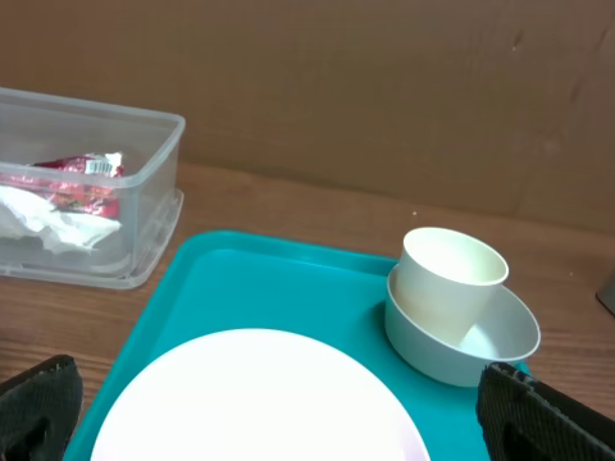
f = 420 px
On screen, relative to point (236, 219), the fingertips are lower.
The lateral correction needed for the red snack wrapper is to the left.
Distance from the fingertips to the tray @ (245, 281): 0.297 m.
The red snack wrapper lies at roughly 0.319 m from the camera.
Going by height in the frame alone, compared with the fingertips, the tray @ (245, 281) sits higher.
